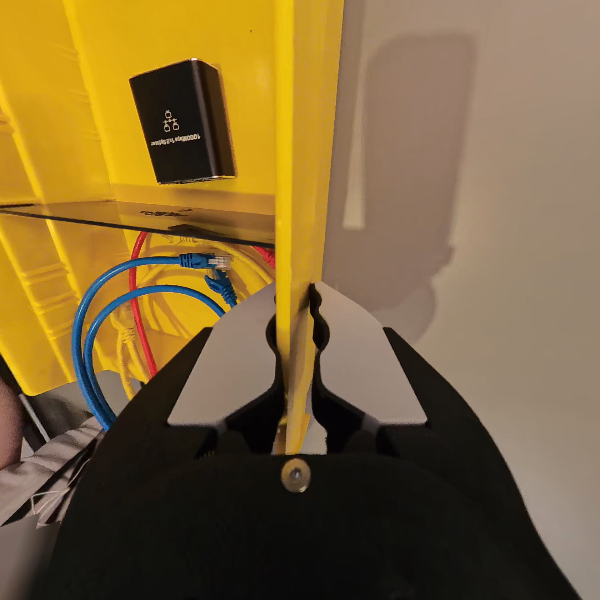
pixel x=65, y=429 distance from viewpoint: 0.57 metres
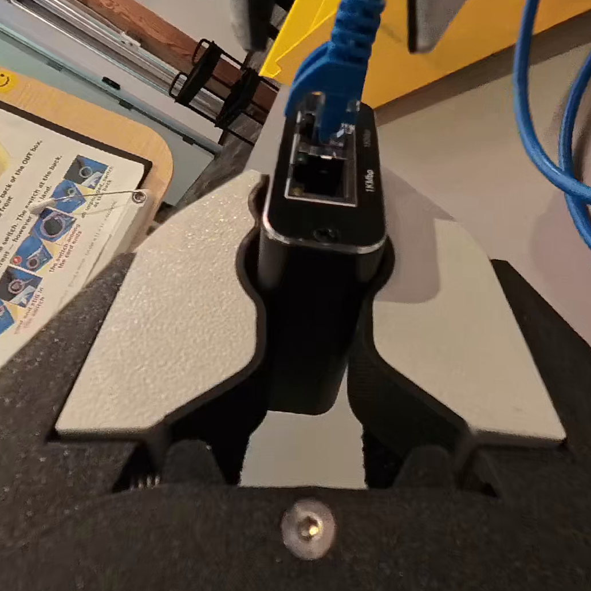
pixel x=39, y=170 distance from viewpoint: 0.42 metres
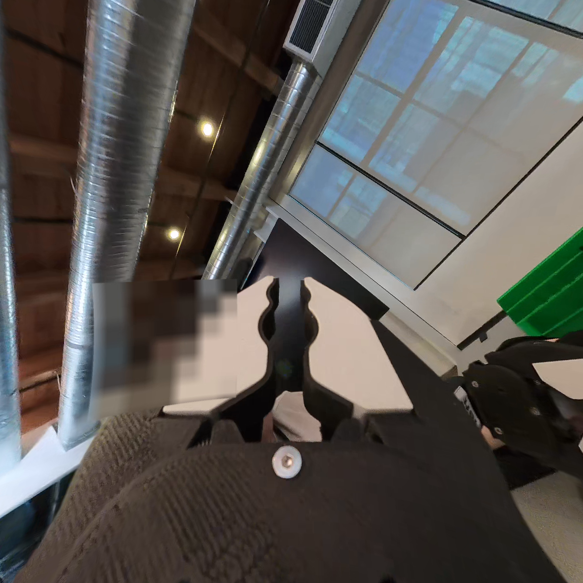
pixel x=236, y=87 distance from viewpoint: 2.09 metres
